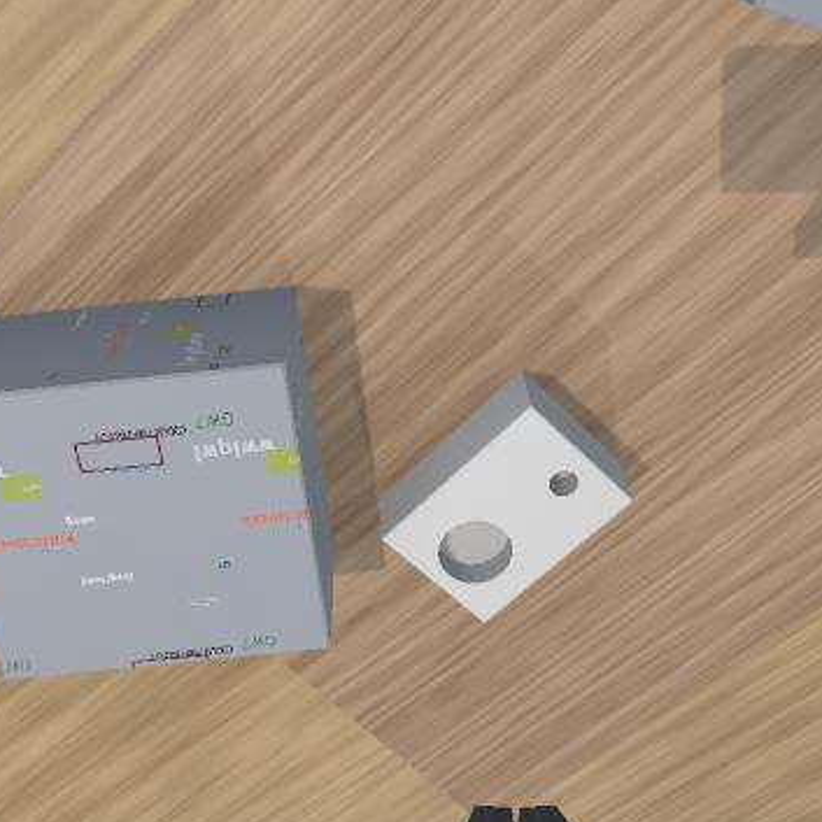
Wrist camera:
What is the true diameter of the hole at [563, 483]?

0.9 centimeters

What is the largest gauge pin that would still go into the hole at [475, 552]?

2.2 centimeters

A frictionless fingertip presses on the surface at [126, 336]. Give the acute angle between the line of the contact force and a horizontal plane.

0°

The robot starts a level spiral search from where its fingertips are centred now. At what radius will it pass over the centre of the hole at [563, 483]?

7.7 centimeters

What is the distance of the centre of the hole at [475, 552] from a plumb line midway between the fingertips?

9.0 centimeters

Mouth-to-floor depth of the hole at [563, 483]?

1.0 centimeters

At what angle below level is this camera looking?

64°

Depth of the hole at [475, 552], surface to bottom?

1.1 centimeters

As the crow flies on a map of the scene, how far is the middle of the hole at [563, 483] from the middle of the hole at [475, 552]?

3.4 centimeters

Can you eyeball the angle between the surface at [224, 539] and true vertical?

90°

